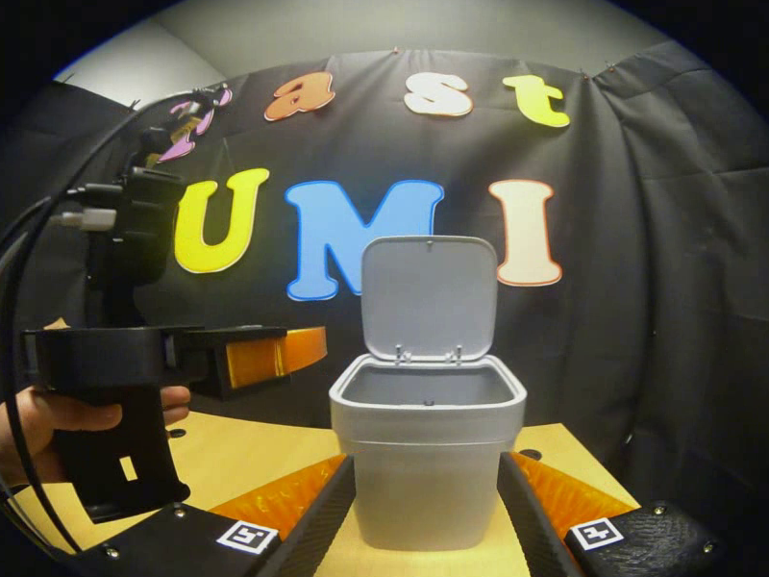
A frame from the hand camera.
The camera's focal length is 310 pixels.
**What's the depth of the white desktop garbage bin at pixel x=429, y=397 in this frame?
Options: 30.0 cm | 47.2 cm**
47.2 cm

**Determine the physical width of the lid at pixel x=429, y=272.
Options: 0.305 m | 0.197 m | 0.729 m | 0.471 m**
0.197 m

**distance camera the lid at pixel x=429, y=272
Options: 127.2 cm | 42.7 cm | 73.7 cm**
42.7 cm

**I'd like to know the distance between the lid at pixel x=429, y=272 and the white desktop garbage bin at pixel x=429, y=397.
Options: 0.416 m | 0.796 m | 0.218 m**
0.218 m

